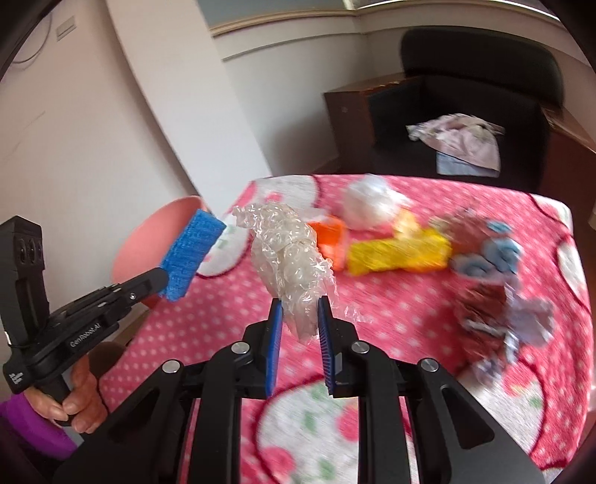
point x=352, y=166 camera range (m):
0.844
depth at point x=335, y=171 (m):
1.306
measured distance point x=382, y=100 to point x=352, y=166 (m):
0.293
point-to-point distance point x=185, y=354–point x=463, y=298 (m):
0.267
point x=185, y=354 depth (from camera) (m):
0.204
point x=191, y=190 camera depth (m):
0.823
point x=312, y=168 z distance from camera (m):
1.262
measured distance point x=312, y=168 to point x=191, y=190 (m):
0.703
